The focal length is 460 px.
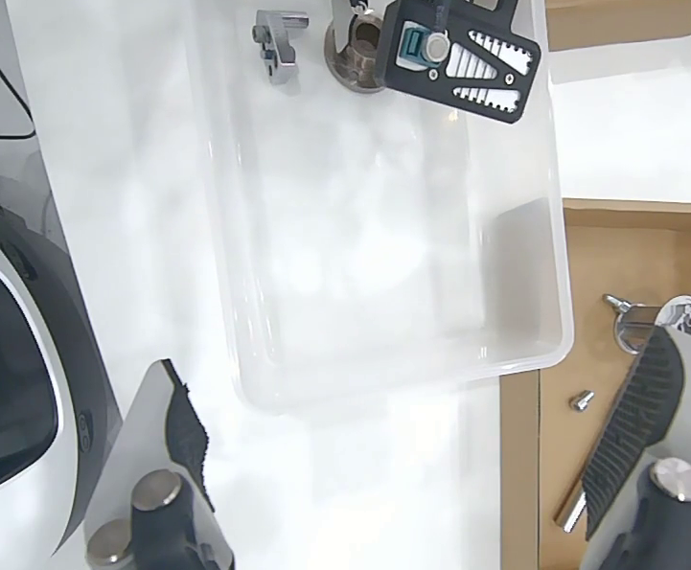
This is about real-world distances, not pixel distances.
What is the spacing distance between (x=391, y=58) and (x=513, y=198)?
0.495 feet

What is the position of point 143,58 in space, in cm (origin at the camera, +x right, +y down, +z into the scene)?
(-13.3, -14.8, 32.6)

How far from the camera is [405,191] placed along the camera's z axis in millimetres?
347

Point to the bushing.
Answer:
(361, 58)

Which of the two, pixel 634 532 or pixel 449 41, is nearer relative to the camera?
pixel 634 532

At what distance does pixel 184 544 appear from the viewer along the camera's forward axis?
74 mm

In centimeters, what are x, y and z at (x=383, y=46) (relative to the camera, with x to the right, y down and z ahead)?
(1.4, -9.7, 18.9)

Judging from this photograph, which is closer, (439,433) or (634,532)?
(634,532)

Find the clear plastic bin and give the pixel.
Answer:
[404, 369]

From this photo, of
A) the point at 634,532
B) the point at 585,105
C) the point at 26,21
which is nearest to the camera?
the point at 634,532

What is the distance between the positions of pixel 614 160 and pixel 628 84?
0.229 ft

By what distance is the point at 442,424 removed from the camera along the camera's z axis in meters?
0.356

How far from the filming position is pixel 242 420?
0.339 metres

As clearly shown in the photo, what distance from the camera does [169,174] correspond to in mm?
330

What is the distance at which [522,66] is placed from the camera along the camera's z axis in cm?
18.9

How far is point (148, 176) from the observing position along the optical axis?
32.9 cm

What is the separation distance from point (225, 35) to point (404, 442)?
31.9cm

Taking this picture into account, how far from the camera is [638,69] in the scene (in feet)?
1.215

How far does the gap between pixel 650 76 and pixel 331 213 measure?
0.315 meters
